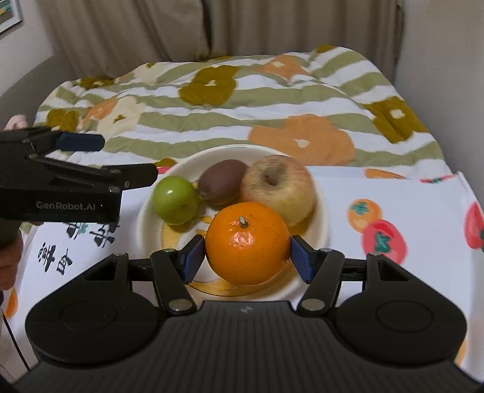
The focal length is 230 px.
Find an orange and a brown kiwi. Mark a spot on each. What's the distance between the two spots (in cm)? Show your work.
Orange: pixel (247, 239), depth ≈ 12.1 cm
Brown kiwi: pixel (219, 184), depth ≈ 24.1 cm
Offset across the image ≈ 4.2 cm
Depth offset = 24.1 − 12.1 = 12.0 cm
Straight-line distance = √(offset across the image² + depth offset²) = √(4.2² + 12.0²) = 12.7 cm
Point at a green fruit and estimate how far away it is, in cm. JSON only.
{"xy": [175, 198], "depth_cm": 22.0}
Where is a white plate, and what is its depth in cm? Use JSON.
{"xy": [286, 287], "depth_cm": 16.9}
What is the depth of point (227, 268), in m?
0.122
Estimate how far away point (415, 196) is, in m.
0.242
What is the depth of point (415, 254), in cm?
19.4
